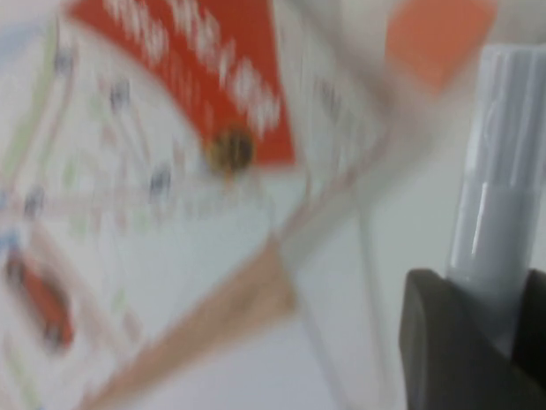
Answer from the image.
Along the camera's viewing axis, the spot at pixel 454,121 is 28.8 cm out.
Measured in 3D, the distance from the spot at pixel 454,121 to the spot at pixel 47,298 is 24.7 cm.
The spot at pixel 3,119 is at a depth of 33.0 cm.
